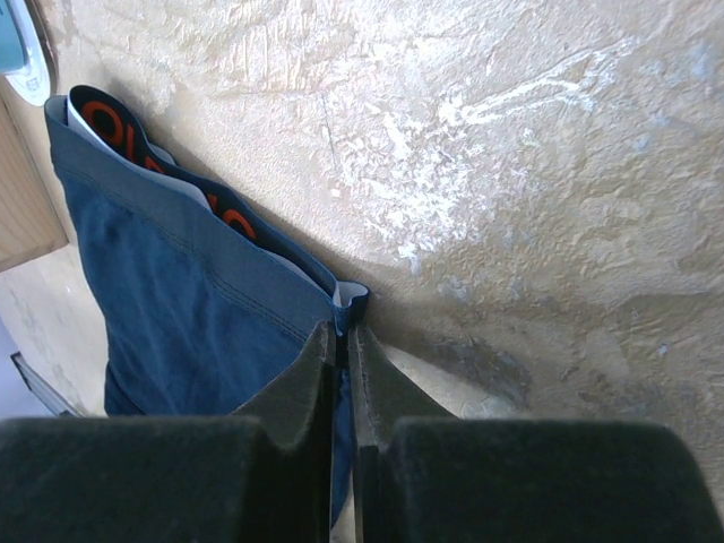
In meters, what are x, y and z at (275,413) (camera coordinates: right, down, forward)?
(-0.014, 0.023, 0.079)

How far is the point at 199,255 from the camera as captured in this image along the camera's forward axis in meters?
0.18

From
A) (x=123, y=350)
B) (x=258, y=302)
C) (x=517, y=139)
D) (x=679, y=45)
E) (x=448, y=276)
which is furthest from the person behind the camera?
(x=123, y=350)

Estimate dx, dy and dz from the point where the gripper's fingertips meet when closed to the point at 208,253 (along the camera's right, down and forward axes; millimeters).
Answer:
(-49, -24, 25)

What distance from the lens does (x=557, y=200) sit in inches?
3.85

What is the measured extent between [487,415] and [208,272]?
0.11 metres

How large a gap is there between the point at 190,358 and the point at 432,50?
7.26 inches

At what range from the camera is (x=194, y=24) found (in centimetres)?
14.4

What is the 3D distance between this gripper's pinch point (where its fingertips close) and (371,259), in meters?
0.03

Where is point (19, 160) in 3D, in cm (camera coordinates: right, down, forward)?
(-20.3, -6.6, 28.5)

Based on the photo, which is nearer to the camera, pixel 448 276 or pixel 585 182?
pixel 585 182

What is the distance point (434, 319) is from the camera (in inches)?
5.25

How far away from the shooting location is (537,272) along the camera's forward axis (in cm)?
10.7

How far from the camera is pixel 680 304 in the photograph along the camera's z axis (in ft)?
0.30

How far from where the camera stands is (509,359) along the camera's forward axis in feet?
0.40

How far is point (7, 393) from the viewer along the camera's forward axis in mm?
757

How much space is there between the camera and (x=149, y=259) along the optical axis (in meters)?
0.21

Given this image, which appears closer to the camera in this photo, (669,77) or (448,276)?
(669,77)

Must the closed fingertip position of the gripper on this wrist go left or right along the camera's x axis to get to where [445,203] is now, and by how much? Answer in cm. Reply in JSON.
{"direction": "right", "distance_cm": 2.5}

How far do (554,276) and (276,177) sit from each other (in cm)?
8.6

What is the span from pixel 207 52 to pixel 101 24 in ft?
0.20

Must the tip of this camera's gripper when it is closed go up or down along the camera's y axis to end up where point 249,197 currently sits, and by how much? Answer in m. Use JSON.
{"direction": "up", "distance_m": 0.042}

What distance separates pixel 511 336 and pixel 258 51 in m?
0.10

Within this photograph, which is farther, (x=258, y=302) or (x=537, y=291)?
(x=258, y=302)

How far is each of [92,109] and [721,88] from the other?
0.19 m

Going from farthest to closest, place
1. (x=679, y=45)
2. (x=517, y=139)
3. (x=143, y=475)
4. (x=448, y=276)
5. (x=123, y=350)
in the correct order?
(x=123, y=350) → (x=448, y=276) → (x=517, y=139) → (x=679, y=45) → (x=143, y=475)

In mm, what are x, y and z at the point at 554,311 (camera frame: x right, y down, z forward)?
(42, 9, 109)
